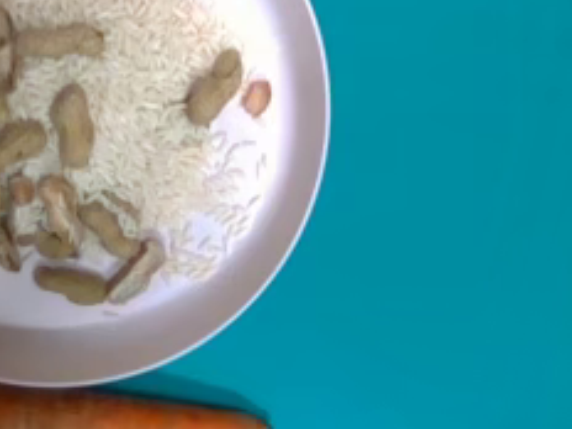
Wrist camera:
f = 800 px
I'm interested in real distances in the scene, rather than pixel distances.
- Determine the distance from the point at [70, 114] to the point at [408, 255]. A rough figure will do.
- 14 cm
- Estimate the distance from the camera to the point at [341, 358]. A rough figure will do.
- 33 cm
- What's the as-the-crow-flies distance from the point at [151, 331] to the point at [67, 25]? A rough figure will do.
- 11 cm
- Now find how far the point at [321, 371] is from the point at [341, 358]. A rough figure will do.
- 1 cm
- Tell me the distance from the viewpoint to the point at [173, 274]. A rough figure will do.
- 30 cm
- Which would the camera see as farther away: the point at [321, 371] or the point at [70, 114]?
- the point at [321, 371]
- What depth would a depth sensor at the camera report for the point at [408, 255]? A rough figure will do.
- 32 cm
